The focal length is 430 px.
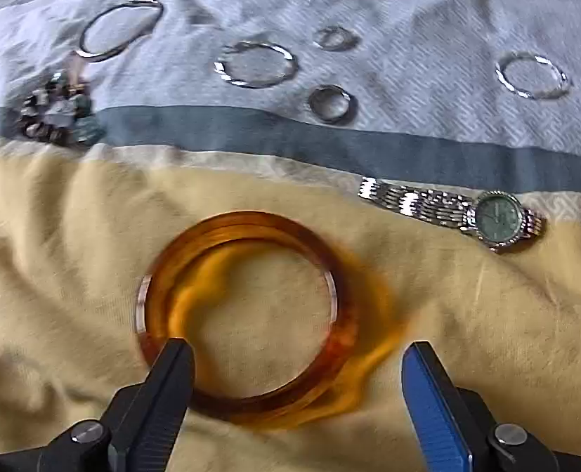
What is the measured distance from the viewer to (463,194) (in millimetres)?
163

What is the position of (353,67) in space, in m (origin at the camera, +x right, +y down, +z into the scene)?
(0.032, -0.085, 0.206)

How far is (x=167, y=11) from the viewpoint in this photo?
10.25 inches

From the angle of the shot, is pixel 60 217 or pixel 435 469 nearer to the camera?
pixel 435 469

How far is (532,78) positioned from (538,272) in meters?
0.110

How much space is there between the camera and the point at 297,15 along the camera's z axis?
0.234 metres

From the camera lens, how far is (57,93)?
0.772 ft

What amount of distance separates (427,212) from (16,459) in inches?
6.04

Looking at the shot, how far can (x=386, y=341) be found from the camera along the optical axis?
0.138 metres

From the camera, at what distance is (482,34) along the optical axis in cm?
20.8

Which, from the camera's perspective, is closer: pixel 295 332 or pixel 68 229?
pixel 295 332

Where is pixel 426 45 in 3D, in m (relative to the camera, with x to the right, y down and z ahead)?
(0.073, -0.102, 0.208)

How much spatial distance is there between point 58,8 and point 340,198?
1.076 feet

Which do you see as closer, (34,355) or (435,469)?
(435,469)

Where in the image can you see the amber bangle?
[259,321]

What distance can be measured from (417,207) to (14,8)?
454 mm

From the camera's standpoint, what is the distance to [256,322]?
14.5cm

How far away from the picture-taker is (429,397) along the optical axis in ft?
0.299
